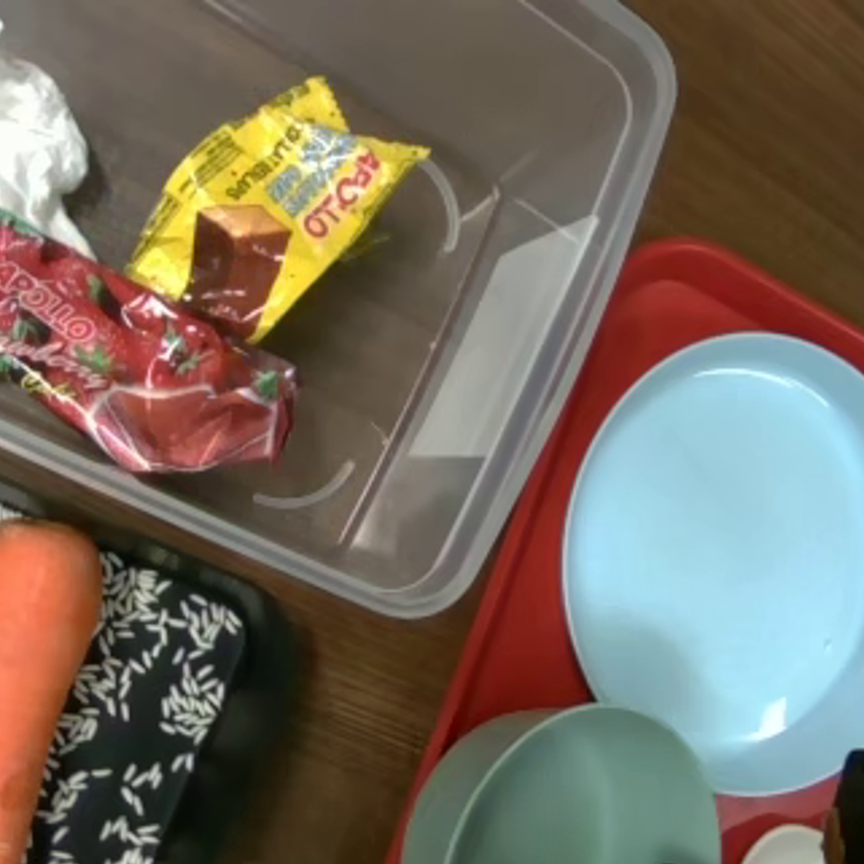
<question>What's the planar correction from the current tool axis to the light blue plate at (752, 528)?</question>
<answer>It's 14.2 centimeters right and 10.6 centimeters down in the gripper's frame.</answer>
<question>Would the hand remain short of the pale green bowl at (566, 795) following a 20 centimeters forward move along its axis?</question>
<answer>no</answer>
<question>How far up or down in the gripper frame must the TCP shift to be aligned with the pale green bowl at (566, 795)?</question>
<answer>For the arm to point straight at the pale green bowl at (566, 795), its up/down shift in the gripper's frame is 17.0 centimeters down.</answer>
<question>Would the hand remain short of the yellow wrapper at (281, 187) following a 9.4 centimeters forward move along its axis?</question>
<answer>yes</answer>
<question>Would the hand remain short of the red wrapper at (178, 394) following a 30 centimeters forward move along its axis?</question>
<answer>no</answer>
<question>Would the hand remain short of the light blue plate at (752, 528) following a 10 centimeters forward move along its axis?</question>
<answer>yes</answer>
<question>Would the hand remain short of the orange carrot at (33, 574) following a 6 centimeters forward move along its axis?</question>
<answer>yes</answer>
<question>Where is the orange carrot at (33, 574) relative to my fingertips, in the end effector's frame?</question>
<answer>In the end effector's own frame, reaching the orange carrot at (33, 574) takes a move of 10.7 centimeters left, 5.8 centimeters down and 13.9 centimeters forward.</answer>
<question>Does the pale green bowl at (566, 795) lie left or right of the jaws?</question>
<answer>That's right.</answer>
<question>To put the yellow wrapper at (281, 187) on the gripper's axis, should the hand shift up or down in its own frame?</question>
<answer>To aim directly at the yellow wrapper at (281, 187), the end effector must shift, in its own frame, up.</answer>
